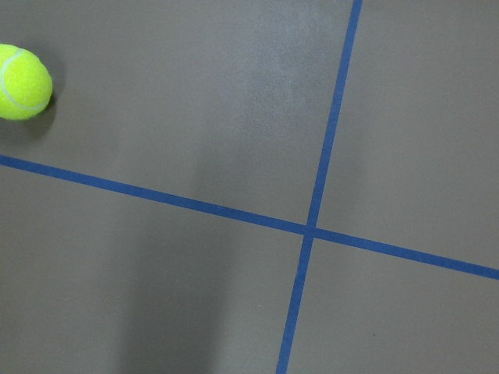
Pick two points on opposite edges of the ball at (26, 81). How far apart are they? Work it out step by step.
Actual size ≈ 6.3 cm
Edges: (26, 50), (26, 119)
Apparent size = 119 - 50 = 69 px
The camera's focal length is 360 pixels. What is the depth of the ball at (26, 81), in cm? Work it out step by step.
Depth = focal length × actual size / apparent size = 360 × 6.3 / 69 = 32.9 cm
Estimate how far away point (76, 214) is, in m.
0.361
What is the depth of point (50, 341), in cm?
34.3
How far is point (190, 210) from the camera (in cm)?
36.5
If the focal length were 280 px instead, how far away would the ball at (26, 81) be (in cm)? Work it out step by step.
Depth = focal length × actual size / apparent size = 280 × 6.3 / 69 = 25.6 cm
